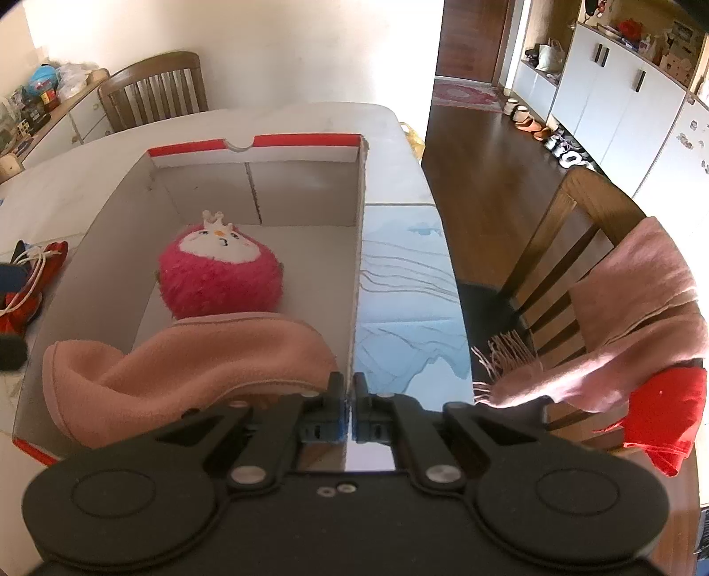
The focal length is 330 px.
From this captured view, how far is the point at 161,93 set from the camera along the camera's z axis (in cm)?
90.9

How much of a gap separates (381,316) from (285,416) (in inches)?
7.95

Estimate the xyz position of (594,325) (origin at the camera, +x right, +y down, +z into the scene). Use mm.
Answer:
(382, 34, 402)

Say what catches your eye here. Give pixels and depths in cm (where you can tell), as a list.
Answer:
- pink scarf (629,319): 32.3 cm
- pink fleece cloth (191,368): 16.2 cm
- wooden chair (572,248)
- round pink plush toy (220,277): 21.0 cm
- white cardboard box (353,248)

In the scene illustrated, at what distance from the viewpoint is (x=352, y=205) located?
0.995ft

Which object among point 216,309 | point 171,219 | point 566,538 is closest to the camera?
point 566,538

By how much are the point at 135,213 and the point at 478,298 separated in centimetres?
61.5

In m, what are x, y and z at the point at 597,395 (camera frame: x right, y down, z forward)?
(0.368, 0.133, 0.367)

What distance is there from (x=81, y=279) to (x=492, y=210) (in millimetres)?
1545

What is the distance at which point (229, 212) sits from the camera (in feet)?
1.045

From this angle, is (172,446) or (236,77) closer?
(172,446)

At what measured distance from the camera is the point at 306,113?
1.540 feet

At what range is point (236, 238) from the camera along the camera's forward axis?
23.5cm

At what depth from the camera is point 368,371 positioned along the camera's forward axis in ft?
0.829

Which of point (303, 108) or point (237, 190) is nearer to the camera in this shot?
point (237, 190)

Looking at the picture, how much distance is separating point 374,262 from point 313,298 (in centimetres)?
6.9

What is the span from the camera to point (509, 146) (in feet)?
5.695

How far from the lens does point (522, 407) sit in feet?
1.719
